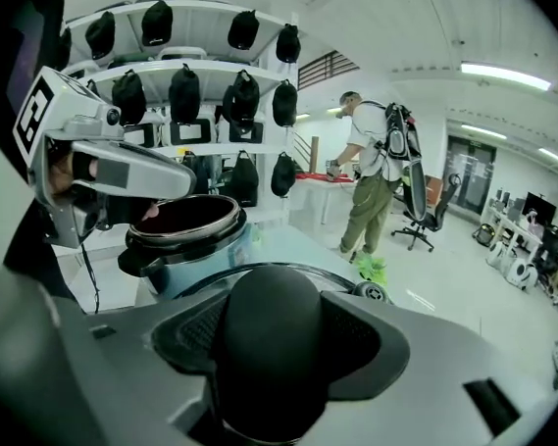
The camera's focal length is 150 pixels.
Prompt: What depth does the camera see point (233, 294) at? Measure in cm.
Response: 9.8 cm.

Prompt: what depth is point (328, 183) at
Measure in cm.
Response: 130.0 cm.

Prompt: What distance is point (292, 259) from the camera at? Measure in cm.
Response: 48.1 cm.

Prompt: Depth reading at point (163, 111)? Measure in cm.
Response: 80.7 cm.

Prompt: Depth of point (376, 224) minus depth of point (309, 329)? Measure in cm.
Response: 114.2 cm.

Prompt: How far is point (233, 294) away from point (345, 299)? Measure in cm.
Response: 7.6 cm.

